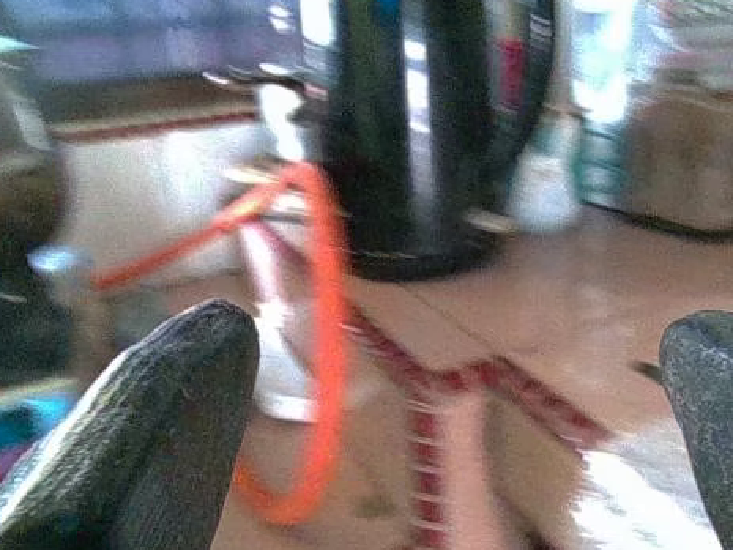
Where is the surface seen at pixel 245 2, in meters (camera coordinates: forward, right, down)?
(0.903, -0.168, -0.380)

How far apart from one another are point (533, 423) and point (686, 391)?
0.233 m

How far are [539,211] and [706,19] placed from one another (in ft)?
0.630

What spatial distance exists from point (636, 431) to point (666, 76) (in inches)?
13.51

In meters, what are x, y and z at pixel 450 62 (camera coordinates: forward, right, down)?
(0.432, 0.058, -0.145)

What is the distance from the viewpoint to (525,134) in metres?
0.416

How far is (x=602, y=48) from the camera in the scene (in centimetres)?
58.0

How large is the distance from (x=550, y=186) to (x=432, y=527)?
30.8 cm

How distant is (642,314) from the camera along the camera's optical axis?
1.287ft

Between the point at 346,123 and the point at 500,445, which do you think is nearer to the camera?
the point at 500,445

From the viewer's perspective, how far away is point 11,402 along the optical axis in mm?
389

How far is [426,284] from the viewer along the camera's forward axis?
18.82 inches

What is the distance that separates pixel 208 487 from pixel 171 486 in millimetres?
13

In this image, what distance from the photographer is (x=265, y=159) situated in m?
0.759

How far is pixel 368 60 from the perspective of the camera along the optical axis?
43.8 cm

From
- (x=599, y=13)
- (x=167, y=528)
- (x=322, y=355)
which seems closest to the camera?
(x=167, y=528)

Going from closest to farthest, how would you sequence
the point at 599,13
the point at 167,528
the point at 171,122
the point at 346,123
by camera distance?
the point at 167,528, the point at 346,123, the point at 599,13, the point at 171,122

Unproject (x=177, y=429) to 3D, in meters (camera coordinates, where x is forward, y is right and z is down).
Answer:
(0.068, -0.020, 0.017)

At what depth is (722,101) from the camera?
0.465 meters

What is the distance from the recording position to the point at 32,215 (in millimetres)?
406

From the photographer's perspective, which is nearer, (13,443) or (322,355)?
(322,355)

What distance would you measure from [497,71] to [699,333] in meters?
0.397

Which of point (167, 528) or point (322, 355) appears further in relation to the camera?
point (322, 355)
